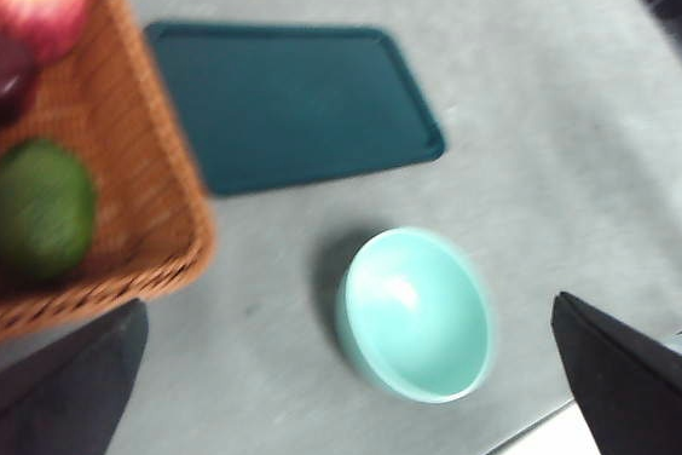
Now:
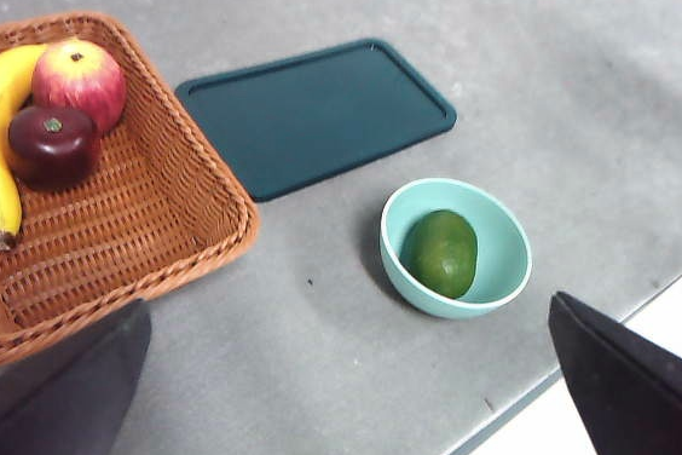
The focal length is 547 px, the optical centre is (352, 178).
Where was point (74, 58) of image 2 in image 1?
out of view
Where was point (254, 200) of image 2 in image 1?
[209, 197]
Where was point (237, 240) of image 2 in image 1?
[183, 269]
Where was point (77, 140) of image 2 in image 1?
[8, 85]
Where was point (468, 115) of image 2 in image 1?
[455, 148]
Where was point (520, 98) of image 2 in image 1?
[509, 142]
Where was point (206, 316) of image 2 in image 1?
hidden
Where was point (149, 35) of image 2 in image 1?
out of view
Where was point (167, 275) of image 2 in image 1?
[90, 298]
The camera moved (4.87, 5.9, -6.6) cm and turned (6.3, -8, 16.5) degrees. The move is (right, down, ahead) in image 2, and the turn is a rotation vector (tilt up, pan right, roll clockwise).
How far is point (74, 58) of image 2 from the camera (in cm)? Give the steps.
In image 1: out of view, so can't triangulate
Depth: about 42.8 cm
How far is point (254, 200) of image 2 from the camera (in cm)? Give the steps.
In image 1: (209, 197)
Lens distortion: small
Without the rotation = (209, 197) rotated by (-6.3, 8, -16.5) degrees = (306, 284)
Disparity in y = 284 - 200 = 84 px
Pixels from centre = 284 - 178 = 106 px
Depth = (focal length * move down - pixels from centre * move ahead) / disparity = (547 * 5.9 - 106 * (-6.6)) / 84 = (3227.3 - (-699.6)) / 84 = 3926.9 / 84 = 46.7 cm
